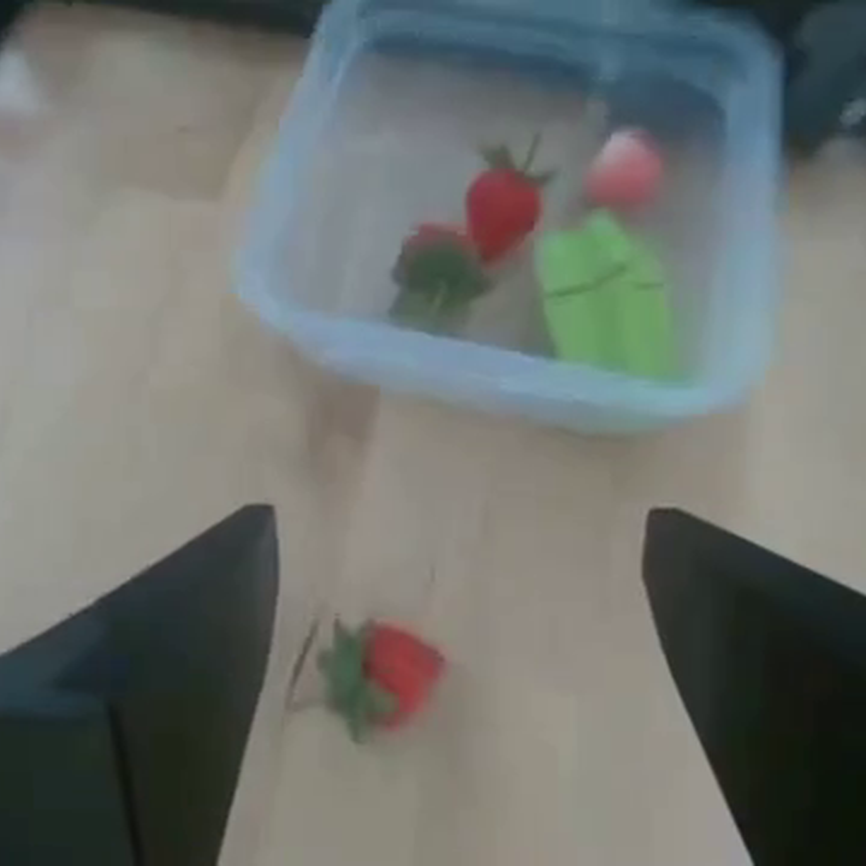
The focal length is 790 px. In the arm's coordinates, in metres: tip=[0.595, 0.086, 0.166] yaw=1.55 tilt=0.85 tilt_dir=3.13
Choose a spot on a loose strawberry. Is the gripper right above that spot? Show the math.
Loose strawberry: at (381, 669)
Spot straight below the gripper: (414, 727)
Gap right in the image ≈ -0.010 m
Gap up in the image ≈ 0.018 m
Image right, in the arm's axes = (cos(yaw), sin(yaw)) = (cos(1.55), sin(1.55)) = (0.021, 1.000)
Image up, in the arm's axes = (-sin(yaw), cos(yaw)) = (-1.000, 0.021)
Move = gap right × image right + gap up × image up = -0.010 × (0.021, 1.000) + 0.018 × (-1.000, 0.021) = (-0.018, -0.010) m
New position = tip + move = (0.595, 0.086) + (-0.018, -0.010) = (0.577, 0.076) m
Distance to move = √((-0.018)² + (-0.010)²) = 0.021 m
Lined up (within 0.02 m)? 0.021 ≥ 0.02, so no
